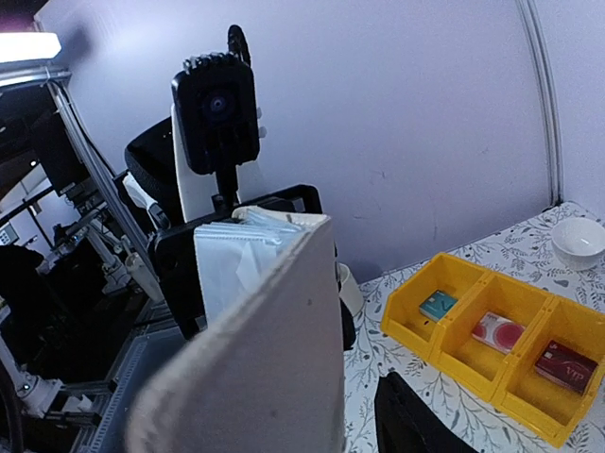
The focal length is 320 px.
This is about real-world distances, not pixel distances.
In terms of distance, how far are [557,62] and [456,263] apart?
1.625 feet

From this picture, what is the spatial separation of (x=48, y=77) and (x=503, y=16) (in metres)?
0.976

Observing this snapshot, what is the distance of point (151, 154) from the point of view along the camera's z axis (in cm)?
20.6

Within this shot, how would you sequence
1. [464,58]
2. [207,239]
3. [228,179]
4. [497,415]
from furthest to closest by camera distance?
[464,58] → [497,415] → [228,179] → [207,239]

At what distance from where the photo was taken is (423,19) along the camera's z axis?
51.5 cm

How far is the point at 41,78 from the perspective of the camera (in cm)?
46.2

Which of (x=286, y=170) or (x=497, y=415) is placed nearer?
(x=497, y=415)

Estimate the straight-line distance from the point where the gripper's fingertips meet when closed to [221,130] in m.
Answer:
0.110

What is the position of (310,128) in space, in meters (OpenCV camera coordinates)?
(0.013, -0.192, 0.625)

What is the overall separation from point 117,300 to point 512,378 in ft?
12.153

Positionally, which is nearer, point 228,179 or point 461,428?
point 228,179

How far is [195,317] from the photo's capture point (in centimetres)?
16.4

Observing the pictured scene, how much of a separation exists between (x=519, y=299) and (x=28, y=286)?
10.789 feet

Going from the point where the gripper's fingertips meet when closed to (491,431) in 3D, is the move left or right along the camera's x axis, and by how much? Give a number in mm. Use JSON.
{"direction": "right", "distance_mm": 246}

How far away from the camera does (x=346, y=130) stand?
62.5 cm

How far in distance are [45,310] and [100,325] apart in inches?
24.79

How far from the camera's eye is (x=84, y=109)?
593 millimetres

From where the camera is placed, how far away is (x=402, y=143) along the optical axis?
2.080 ft

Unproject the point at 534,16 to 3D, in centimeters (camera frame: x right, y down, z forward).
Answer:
(48.9, -44.2, 45.9)

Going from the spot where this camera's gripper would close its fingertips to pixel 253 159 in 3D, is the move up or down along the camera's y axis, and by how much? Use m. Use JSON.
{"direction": "up", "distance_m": 0.084}

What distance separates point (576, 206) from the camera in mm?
580

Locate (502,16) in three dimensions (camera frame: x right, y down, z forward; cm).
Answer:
(42.2, -44.3, 49.3)

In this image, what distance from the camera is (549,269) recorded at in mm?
486

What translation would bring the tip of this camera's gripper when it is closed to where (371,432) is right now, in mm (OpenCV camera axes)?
(97, 249, 299)

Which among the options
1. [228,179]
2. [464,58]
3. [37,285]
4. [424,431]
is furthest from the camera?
[37,285]

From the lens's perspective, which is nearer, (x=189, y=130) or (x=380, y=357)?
(x=189, y=130)

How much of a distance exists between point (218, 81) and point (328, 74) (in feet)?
1.684
